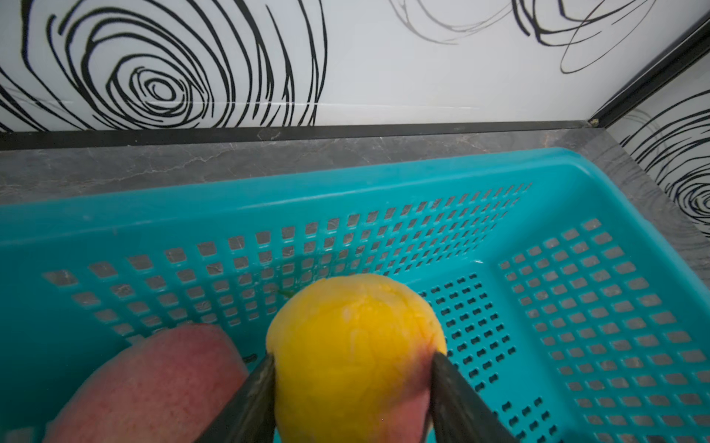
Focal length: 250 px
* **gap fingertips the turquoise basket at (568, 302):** 19 centimeters.
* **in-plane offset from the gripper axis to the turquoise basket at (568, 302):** 17 centimeters to the right, then 5 centimeters down.
